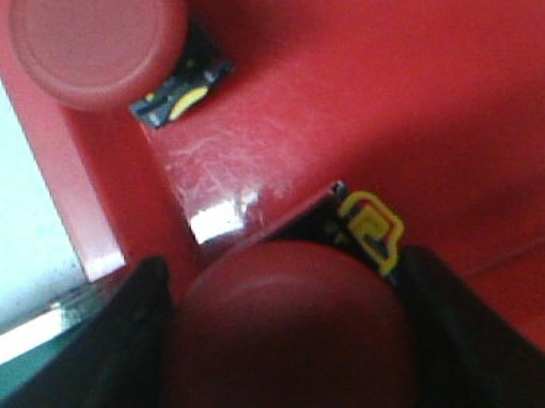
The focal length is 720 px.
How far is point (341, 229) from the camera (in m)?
0.11
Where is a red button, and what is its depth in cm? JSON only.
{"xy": [99, 22], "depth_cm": 15.5}
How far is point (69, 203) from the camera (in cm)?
19.6
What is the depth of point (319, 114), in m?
0.23
